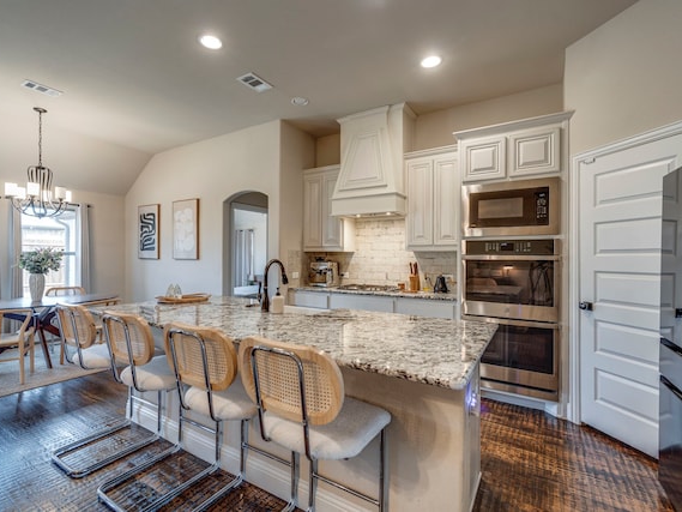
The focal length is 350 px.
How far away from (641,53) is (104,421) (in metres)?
4.83

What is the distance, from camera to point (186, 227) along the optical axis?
5400 mm

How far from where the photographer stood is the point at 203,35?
272 cm

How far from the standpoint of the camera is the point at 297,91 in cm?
370

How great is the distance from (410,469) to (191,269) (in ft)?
15.4

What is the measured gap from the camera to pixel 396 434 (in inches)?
62.1

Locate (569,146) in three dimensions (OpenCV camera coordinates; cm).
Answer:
(189, -90, 299)

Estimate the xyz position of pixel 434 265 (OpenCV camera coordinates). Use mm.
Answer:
(1112, 115, 4261)

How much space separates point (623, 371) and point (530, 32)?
2619 mm

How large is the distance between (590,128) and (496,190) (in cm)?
79

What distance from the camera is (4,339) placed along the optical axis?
3.61 meters

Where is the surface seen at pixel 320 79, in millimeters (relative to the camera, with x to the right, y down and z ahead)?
(-208, -1739, 3459)

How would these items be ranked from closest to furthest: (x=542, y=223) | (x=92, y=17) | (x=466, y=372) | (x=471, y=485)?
(x=466, y=372), (x=471, y=485), (x=92, y=17), (x=542, y=223)

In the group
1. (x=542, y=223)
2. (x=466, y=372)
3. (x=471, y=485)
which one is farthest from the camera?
(x=542, y=223)

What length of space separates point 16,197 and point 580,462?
18.6ft

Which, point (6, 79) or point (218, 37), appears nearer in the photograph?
point (218, 37)

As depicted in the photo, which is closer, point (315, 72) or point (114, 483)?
point (114, 483)

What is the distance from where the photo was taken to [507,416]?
306cm

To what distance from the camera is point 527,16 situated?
102 inches

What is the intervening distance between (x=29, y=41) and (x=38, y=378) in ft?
10.8

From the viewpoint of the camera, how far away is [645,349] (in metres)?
2.45

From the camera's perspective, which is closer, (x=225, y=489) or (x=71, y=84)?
(x=225, y=489)

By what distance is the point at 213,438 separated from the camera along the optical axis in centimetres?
221
